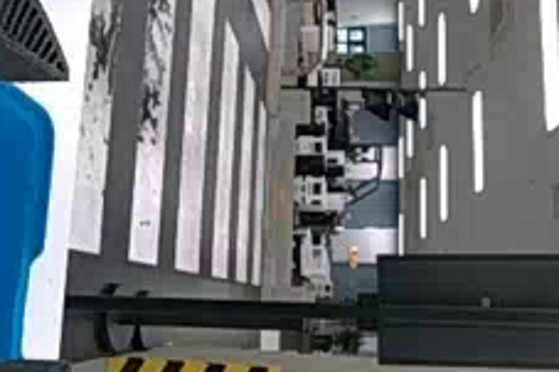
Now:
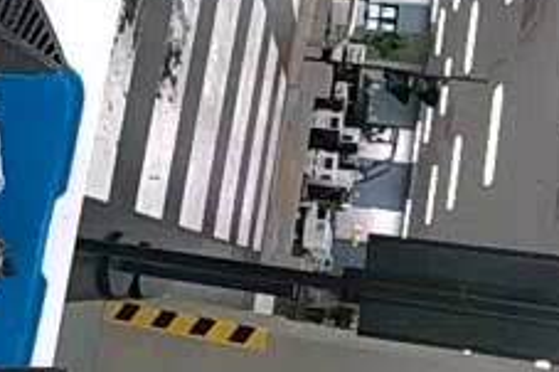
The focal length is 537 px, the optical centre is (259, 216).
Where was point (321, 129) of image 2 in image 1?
[305, 155]
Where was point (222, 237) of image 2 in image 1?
[221, 276]
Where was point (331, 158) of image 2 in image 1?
[319, 183]
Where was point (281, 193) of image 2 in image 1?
[274, 224]
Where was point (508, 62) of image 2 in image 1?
[482, 69]
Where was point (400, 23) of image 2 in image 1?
[369, 44]
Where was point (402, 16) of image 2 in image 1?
[370, 37]
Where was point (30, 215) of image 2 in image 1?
out of view
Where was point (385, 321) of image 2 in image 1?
[406, 346]
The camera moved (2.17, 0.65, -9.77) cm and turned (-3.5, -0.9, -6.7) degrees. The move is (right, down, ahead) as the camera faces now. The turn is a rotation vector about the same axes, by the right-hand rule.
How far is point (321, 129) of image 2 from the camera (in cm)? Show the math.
In image 1: (305, 155)
Lens distortion: small
With the camera's turn undone = (305, 155) rotated by (3.5, 0.9, 6.7) degrees = (323, 128)
Parallax in x = 323 - 321 = 2 px, too small to triangulate
Estimated depth ≈ 955.4 cm
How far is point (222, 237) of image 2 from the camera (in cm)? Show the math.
In image 1: (221, 276)
Lens distortion: small
With the camera's turn undone = (221, 276) rotated by (3.5, 0.9, 6.7) degrees = (225, 239)
Parallax in x = 225 - 222 = 3 px, too small to triangulate
Estimated depth ≈ 472.3 cm
